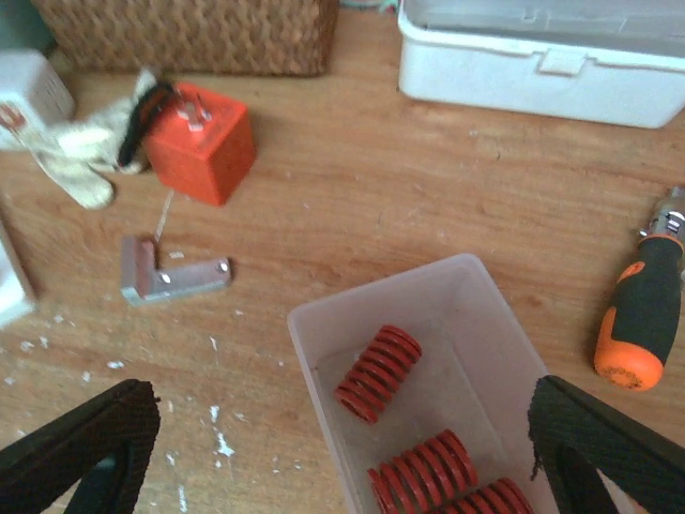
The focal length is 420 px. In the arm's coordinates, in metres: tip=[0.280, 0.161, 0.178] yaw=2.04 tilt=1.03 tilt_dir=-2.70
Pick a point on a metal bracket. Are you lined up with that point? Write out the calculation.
Metal bracket: at (146, 284)
Going straight down, the gripper lands at: (338, 451)
Offset right in the picture ~ -0.130 m
Offset up in the picture ~ 0.110 m
Picture right, in the arm's axes = (cos(yaw), sin(yaw)) = (cos(2.04), sin(2.04)) = (-0.452, 0.892)
Picture up, in the arm's axes = (-sin(yaw), cos(yaw)) = (-0.892, -0.452)
Move = offset right * picture right + offset up * picture up = -0.130 * (-0.452, 0.892) + 0.110 * (-0.892, -0.452) = (-0.039, -0.166) m
New position = tip + move = (0.280, 0.161) + (-0.039, -0.166) = (0.241, -0.005) m
Length of the move = sqrt((-0.039)**2 + (-0.166)**2) = 0.171 m
Lined up (within 0.02 m)? 0.171 >= 0.02, so no
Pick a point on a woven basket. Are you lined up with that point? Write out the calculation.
Woven basket: at (219, 36)
Going straight down, the gripper lands at: (338, 451)
Offset right in the picture ~ -0.107 m
Offset up in the picture ~ 0.336 m
Picture right, in the arm's axes = (cos(yaw), sin(yaw)) = (cos(2.04), sin(2.04)) = (-0.452, 0.892)
Picture up, in the arm's axes = (-sin(yaw), cos(yaw)) = (-0.892, -0.452)
Move = offset right * picture right + offset up * picture up = -0.107 * (-0.452, 0.892) + 0.336 * (-0.892, -0.452) = (-0.251, -0.247) m
New position = tip + move = (0.280, 0.161) + (-0.251, -0.247) = (0.029, -0.086) m
Length of the move = sqrt((-0.251)**2 + (-0.247)**2) = 0.352 m
Lined up (within 0.02 m)? 0.352 >= 0.02, so no
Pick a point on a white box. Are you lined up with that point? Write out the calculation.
White box: at (583, 59)
Going straight down, the gripper lands at: (338, 451)
Offset right in the picture ~ 0.193 m
Offset up in the picture ~ 0.283 m
Picture right, in the arm's axes = (cos(yaw), sin(yaw)) = (cos(2.04), sin(2.04)) = (-0.452, 0.892)
Picture up, in the arm's axes = (-sin(yaw), cos(yaw)) = (-0.892, -0.452)
Move = offset right * picture right + offset up * picture up = 0.193 * (-0.452, 0.892) + 0.283 * (-0.892, -0.452) = (-0.340, 0.044) m
New position = tip + move = (0.280, 0.161) + (-0.340, 0.044) = (-0.060, 0.205) m
Length of the move = sqrt((-0.340)**2 + 0.044**2) = 0.343 m
Lined up (within 0.02 m)? 0.343 >= 0.02, so no
